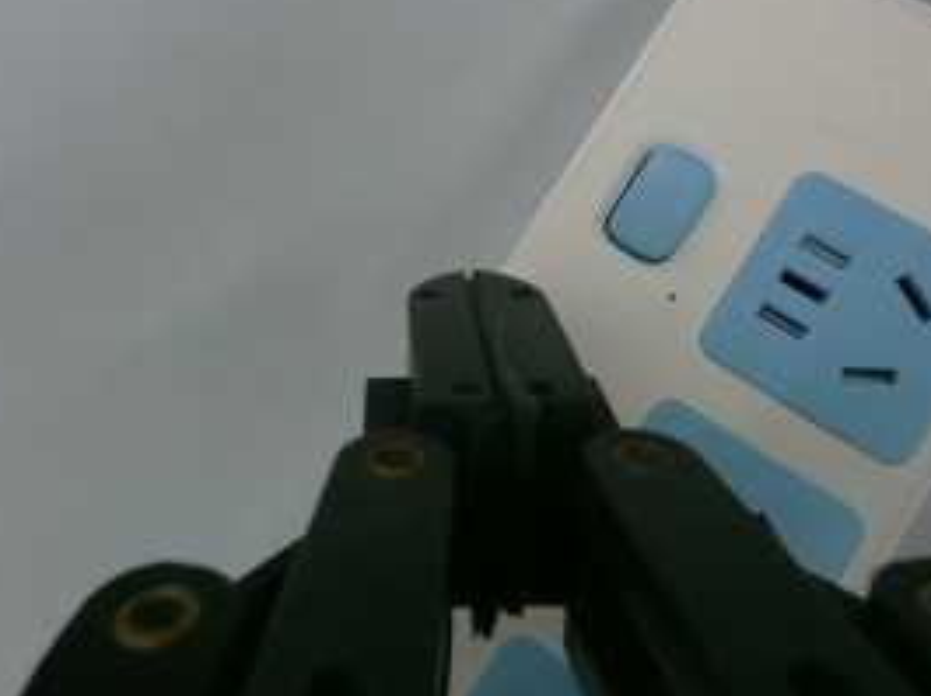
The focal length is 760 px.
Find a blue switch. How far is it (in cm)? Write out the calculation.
Position in the image: (656, 204)
Endpoints: (628, 253), (692, 153)
Apparent size = sqrt((692 - 628)^2 + (253 - 153)^2) = 119 px
Physical size: about 1.9 cm
Distance = focal length * physical size / apparent size = 760 * 1.9 / 119 = 12.1 cm
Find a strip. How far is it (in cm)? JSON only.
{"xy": [862, 180], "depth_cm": 11.8}
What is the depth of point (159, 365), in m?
0.16
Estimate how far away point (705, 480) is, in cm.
6.7
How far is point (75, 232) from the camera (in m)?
0.17
